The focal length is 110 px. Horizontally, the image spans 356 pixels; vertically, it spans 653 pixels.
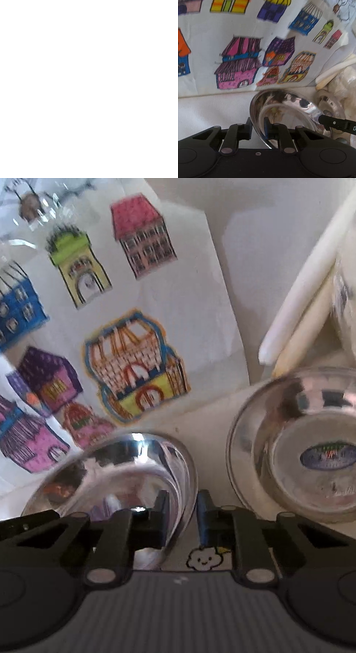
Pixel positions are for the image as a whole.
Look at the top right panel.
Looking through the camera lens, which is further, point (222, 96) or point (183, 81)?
point (222, 96)

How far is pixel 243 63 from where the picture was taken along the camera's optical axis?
6.50 inches

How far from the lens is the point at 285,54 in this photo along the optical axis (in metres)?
0.188

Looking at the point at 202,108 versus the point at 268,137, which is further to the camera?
the point at 202,108

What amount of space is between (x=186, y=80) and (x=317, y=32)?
24.6 cm

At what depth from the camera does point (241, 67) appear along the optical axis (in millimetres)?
170

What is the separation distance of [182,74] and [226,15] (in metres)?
0.108

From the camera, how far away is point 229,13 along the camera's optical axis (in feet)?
0.304

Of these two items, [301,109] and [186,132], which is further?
[301,109]

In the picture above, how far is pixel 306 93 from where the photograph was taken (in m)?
0.302

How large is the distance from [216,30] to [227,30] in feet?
0.048

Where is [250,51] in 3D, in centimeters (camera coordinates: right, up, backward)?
(-2.4, 5.7, -15.2)

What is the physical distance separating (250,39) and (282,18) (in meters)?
0.055

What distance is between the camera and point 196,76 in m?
0.141

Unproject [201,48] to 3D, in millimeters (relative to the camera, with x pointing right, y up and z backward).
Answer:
(-83, 54, -110)

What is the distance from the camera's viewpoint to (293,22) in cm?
13.4

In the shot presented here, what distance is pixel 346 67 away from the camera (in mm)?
296
